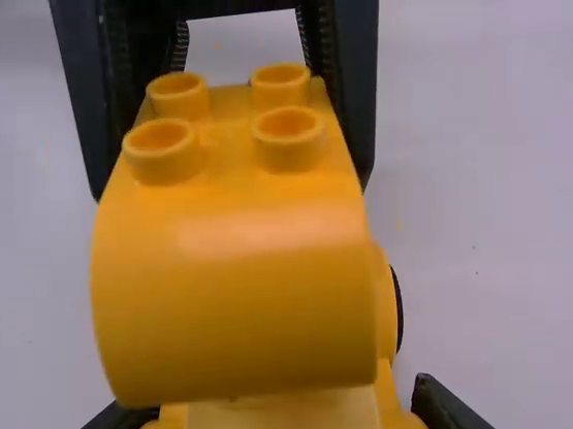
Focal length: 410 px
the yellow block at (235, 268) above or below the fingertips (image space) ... Above.
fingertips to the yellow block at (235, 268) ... 2.4 inches.
